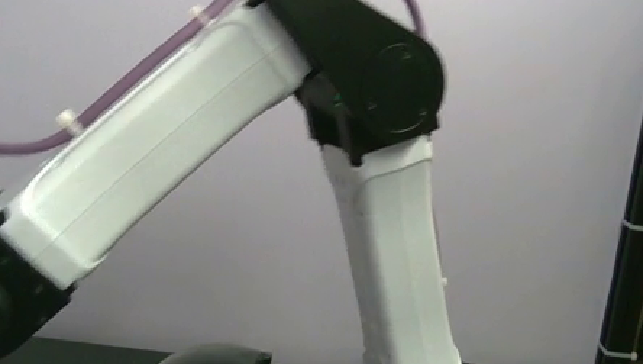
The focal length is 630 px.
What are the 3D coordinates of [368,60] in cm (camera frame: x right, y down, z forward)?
(2.5, -6.6, 34.4)

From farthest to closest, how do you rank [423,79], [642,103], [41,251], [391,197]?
[642,103]
[391,197]
[423,79]
[41,251]

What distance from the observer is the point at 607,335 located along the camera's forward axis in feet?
2.57

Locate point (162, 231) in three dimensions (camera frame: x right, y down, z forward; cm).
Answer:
(-20.5, 6.4, 80.5)

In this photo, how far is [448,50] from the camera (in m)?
0.75

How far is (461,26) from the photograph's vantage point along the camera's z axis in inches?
29.25

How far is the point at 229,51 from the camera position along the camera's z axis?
0.33 m

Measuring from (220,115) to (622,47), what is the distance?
1.892 ft

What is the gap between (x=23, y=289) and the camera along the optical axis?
1.002 ft

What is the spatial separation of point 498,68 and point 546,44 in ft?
0.20

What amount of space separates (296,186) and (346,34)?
0.46 meters

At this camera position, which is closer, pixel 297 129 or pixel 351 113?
pixel 351 113

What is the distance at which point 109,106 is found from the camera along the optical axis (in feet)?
1.09

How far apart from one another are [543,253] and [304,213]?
300mm

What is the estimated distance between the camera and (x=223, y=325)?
2.698 ft

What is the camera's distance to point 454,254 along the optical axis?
0.79 meters

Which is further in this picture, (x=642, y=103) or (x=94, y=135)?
(x=642, y=103)

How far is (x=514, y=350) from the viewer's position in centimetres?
81.0

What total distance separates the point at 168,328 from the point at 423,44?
0.60 m

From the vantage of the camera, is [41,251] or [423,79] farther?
[423,79]

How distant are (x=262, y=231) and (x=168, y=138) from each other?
1.560 feet

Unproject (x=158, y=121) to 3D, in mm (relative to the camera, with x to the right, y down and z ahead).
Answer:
(-85, -31, 326)

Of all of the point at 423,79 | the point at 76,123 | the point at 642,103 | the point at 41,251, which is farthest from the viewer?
the point at 642,103
